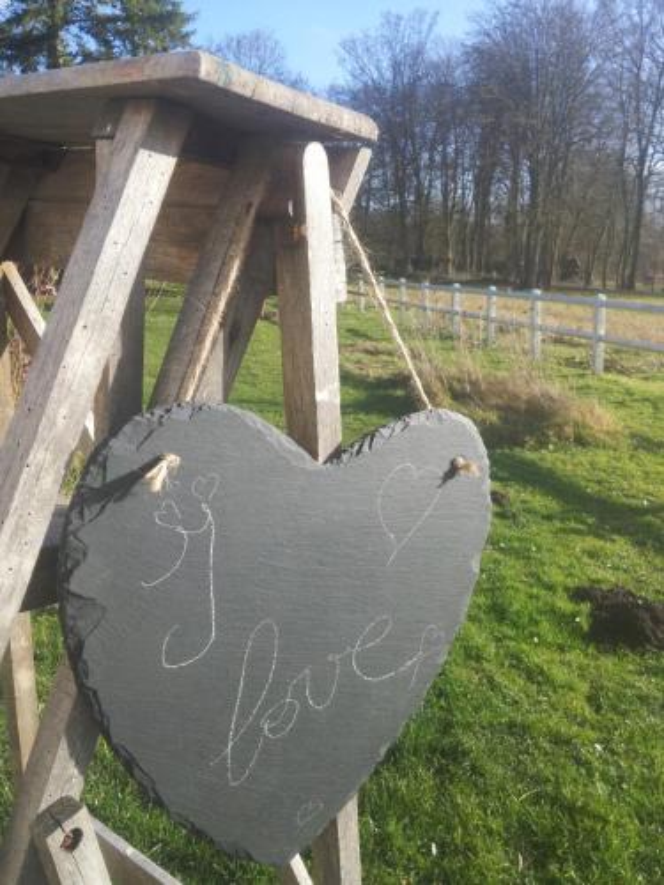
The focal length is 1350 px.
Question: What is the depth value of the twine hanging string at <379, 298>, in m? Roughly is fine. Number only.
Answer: 0.97

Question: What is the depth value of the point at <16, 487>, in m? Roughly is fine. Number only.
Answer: 0.79

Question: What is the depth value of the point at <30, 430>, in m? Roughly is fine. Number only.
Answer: 0.80

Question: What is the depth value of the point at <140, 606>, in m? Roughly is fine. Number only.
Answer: 0.80

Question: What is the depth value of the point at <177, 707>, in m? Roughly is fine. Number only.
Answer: 0.83

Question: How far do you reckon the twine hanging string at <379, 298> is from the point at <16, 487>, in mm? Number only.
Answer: 310

